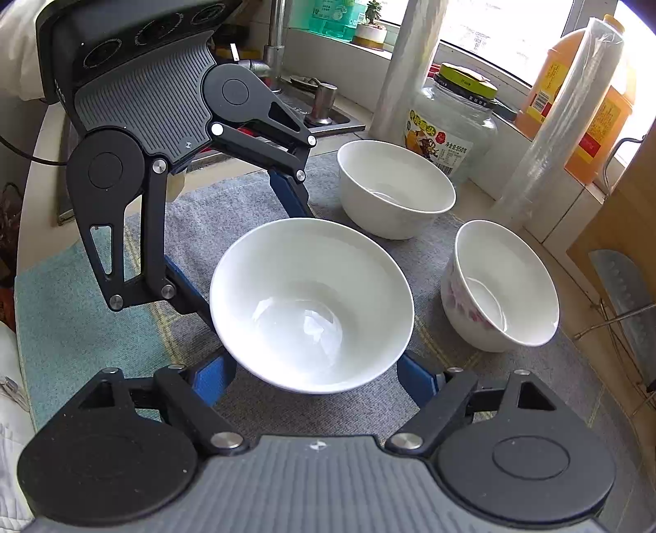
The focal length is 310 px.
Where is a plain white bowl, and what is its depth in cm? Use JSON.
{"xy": [313, 308], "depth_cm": 18.3}
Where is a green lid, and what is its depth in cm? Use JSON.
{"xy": [465, 78], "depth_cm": 24.1}
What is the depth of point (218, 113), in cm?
14.3
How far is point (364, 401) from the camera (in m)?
0.179
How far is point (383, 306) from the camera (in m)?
0.163
